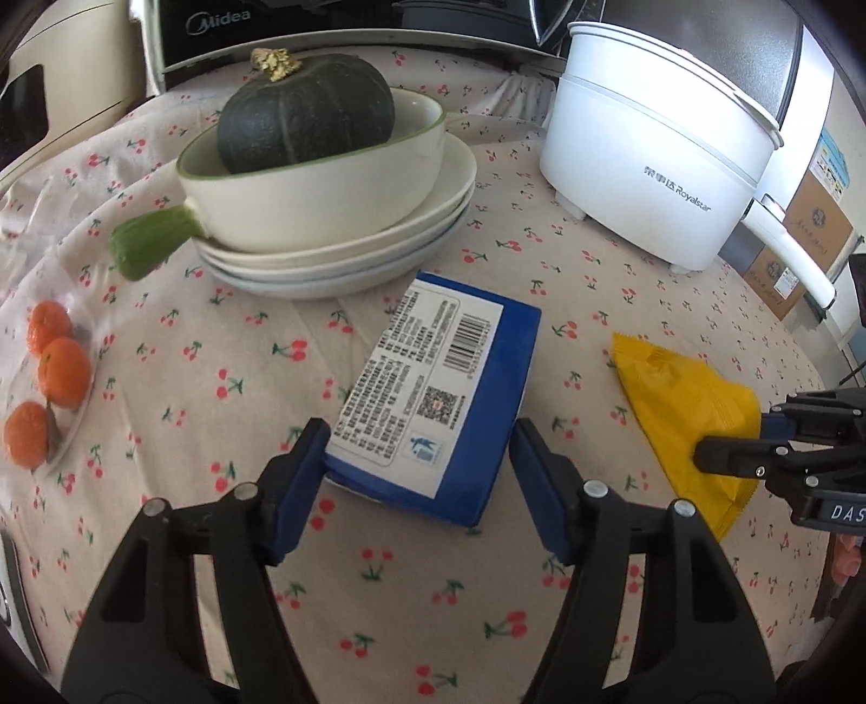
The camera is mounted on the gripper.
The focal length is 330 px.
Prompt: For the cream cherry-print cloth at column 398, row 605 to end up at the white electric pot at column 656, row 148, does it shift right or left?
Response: Right

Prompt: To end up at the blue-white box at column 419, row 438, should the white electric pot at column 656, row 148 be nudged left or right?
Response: Left

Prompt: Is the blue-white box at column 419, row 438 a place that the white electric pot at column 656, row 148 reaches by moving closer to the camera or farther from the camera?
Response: Closer

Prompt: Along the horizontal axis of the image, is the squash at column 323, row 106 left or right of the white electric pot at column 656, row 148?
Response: Left

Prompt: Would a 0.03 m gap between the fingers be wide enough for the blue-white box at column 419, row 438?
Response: No

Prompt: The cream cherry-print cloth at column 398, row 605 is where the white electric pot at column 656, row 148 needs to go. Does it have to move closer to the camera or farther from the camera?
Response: Closer

